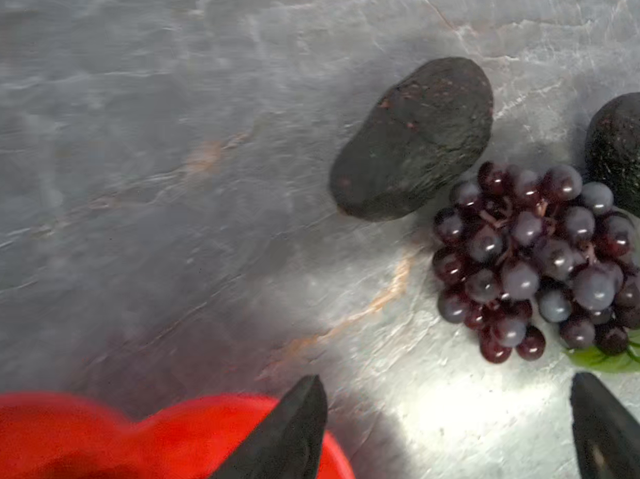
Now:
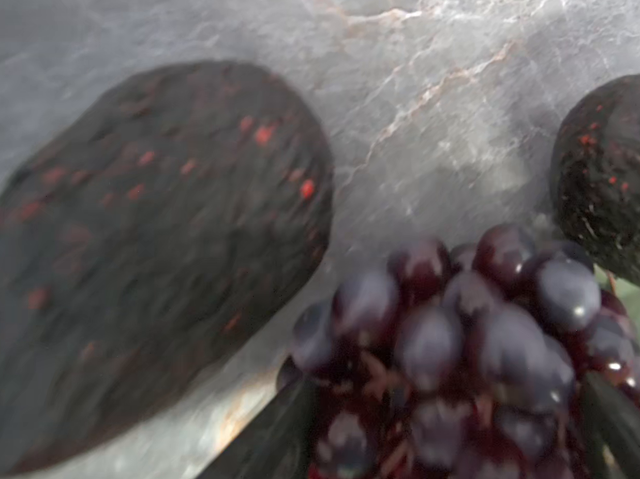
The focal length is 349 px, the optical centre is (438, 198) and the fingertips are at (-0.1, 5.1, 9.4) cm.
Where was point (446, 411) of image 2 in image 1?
[533, 216]
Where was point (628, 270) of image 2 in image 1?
[629, 192]
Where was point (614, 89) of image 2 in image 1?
[618, 98]
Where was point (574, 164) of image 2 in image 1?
[599, 134]
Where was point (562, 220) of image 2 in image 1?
[592, 170]
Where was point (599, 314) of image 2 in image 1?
[612, 210]
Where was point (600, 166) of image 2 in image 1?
[612, 132]
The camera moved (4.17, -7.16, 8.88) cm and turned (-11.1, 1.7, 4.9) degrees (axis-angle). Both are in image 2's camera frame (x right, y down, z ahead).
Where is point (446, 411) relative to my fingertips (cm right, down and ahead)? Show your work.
In image 1: (533, 216)
Lens distortion: small
Without the rotation = (533, 216) rotated by (11.1, -1.7, -4.9) degrees = (521, 140)
Parallax in y = 140 - 411 = -271 px
Pixels from centre = 140 - 198 = -58 px
Depth = (focal length × move down - pixels from centre × move ahead) / parallax = (349 × (-7.16) - (-58) × 8.88) / (-271) = (-2498.84 - (-515.04)) / (-271) = -1983.8 / (-271) = 7.3 cm
Right of the camera ≈ 0.2 cm
Down from the camera ≈ 4.2 cm
From the fingertips = (right, down, depth) - fingertips = (0.2, 4.2, 7.3) - (-0.1, 5.1, 9.4) = (0.3, -0.9, -2.1) cm
If I closed now, would that point be between the fingertips? maybe
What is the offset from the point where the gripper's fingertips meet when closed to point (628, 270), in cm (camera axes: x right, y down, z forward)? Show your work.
In image 1: (629, 192)
Lens distortion: small
Without the rotation = (629, 192) rotated by (11.1, -1.7, -4.9) degrees = (617, 108)
Parallax in y = 108 - 270 = -162 px
Pixels from centre = 108 - 198 = -90 px
Depth = (focal length × move down - pixels from centre × move ahead) / parallax = (349 × (-7.16) - (-90) × 8.88) / (-162) = (-2498.84 - (-799.2)) / (-162) = -1699.64 / (-162) = 10.5 cm
Right of the camera ≈ 5.7 cm
Down from the camera ≈ 2.0 cm
From the fingertips = (right, down, depth) - fingertips = (5.7, 2.0, 10.5) - (-0.1, 5.1, 9.4) = (5.8, -3.1, 1.1) cm
If I closed now, would that point be between the fingertips? no
